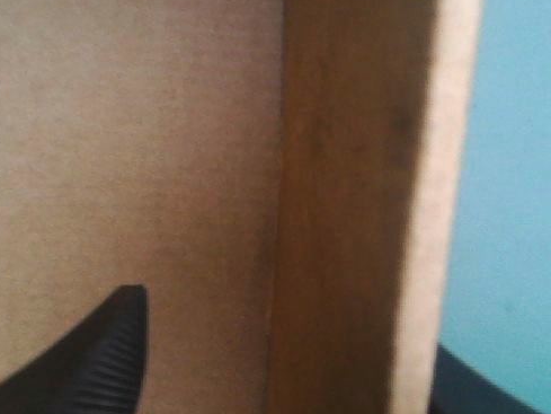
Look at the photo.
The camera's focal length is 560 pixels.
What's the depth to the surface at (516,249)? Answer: 16.7 cm
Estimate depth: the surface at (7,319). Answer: 15.6 cm
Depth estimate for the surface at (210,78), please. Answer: 14.3 cm
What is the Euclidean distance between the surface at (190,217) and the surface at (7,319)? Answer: 6.0 cm
